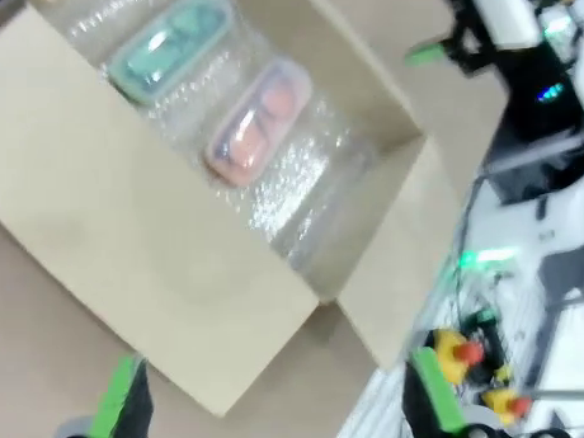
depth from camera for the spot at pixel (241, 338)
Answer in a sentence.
Its depth is about 35.6 cm.

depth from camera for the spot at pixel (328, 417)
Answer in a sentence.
Its depth is about 48.6 cm.

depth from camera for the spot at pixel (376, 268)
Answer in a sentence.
Its depth is about 42.5 cm.

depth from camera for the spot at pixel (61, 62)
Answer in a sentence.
Its depth is about 30.5 cm.

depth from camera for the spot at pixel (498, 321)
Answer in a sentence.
Its depth is about 85.5 cm.

